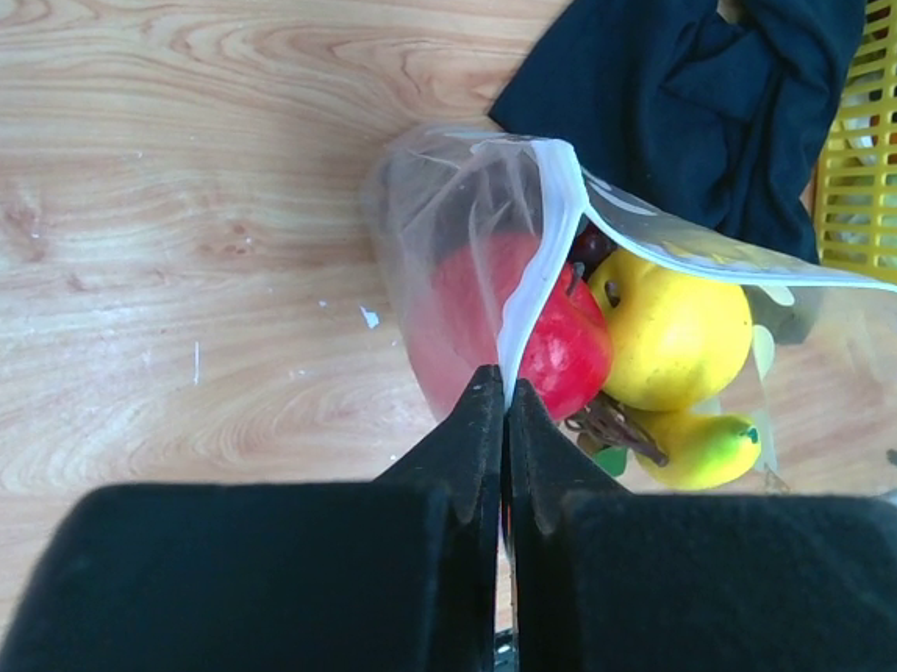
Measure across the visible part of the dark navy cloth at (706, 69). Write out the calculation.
Physical span ~ 20.3 cm
Opposite edges: (542, 37), (838, 96)
Span in the image = sqrt((838 - 542)**2 + (96 - 37)**2) = 302 px
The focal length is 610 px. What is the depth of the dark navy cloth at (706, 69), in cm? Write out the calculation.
Distance from the camera = focal length * physical span / span in the image = 610 * 20.3 / 302 = 41.0 cm
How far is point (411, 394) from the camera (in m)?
0.370
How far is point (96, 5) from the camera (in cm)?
28.2
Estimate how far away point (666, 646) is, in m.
0.030
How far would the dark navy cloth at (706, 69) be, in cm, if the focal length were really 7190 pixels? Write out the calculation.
Distance from the camera = focal length * physical span / span in the image = 7190 * 20.3 / 302 = 483.3 cm
